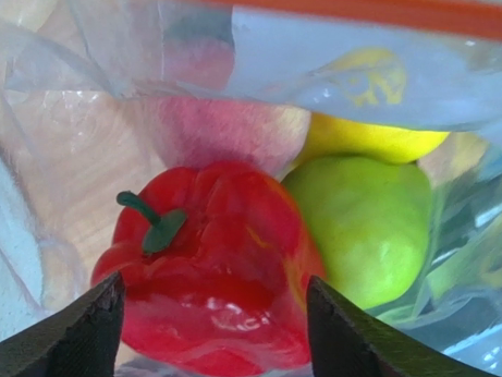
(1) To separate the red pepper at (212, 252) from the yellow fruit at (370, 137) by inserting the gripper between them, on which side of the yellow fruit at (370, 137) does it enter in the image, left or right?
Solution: left
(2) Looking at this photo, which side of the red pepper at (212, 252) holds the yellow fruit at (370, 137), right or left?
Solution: right
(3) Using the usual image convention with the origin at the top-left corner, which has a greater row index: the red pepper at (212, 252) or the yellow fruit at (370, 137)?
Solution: the red pepper
